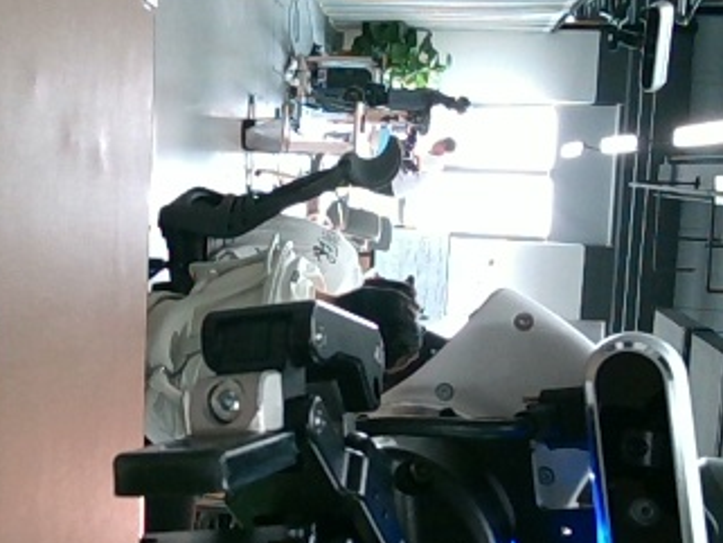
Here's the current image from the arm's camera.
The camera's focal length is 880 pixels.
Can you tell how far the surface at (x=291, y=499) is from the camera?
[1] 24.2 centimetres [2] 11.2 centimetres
[1] 24.2 centimetres
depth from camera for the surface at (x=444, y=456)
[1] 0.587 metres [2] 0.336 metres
[2] 0.336 metres
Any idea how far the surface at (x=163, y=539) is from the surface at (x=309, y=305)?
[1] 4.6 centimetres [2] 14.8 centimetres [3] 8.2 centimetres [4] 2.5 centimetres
[2] 14.8 centimetres
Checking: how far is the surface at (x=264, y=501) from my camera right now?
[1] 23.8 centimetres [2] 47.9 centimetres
[1] 23.8 centimetres
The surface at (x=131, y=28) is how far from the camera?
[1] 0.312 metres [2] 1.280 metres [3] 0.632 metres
[2] 1.280 metres
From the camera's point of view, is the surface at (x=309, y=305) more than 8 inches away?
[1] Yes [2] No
[1] Yes
